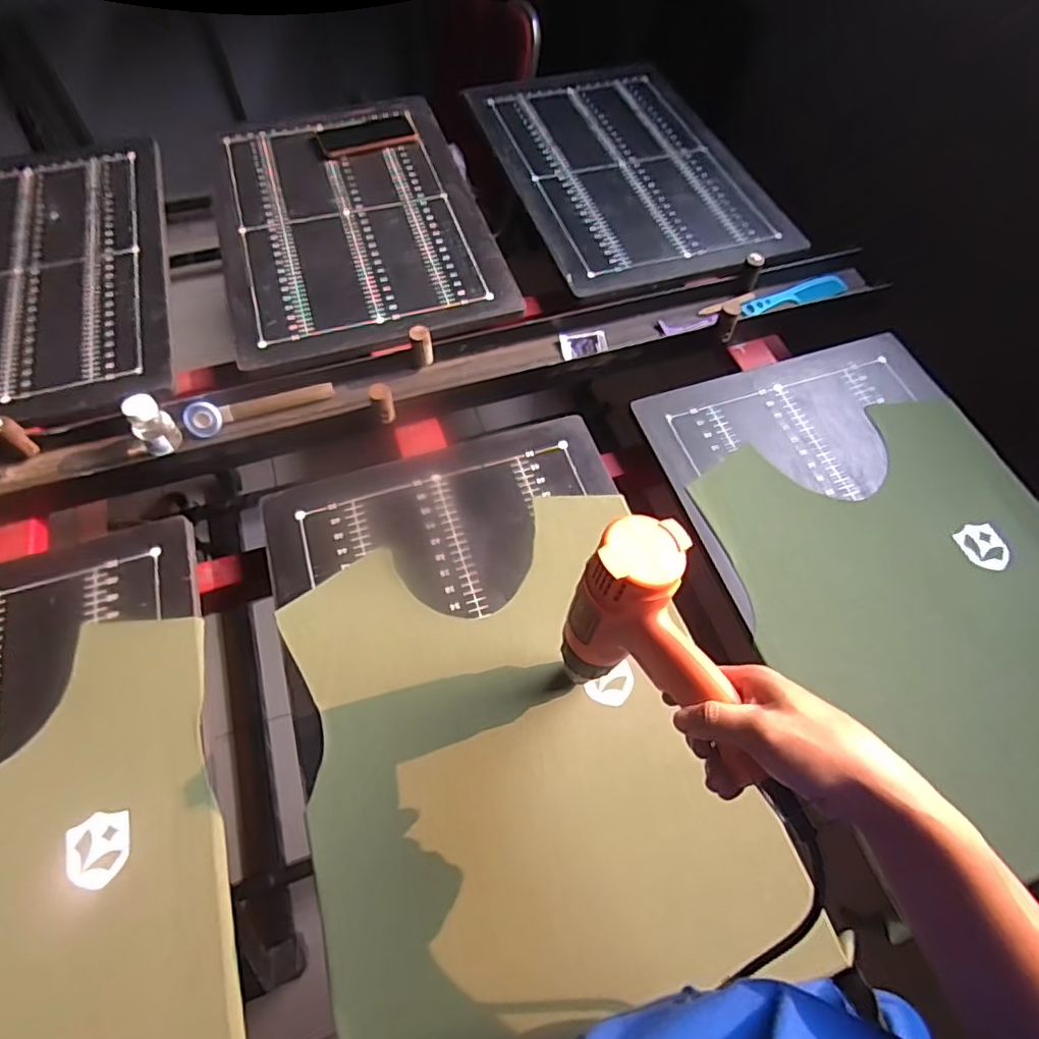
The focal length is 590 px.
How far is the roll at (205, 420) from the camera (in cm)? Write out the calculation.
Endpoints: (182, 420), (223, 420)
Actual size ≈ 5.0 cm
Size in pixels = 223 - 182 = 41 px
Distance from the camera = focal length · actual size / size in pixels = 590 · 5.0 / 41 = 72.0 cm
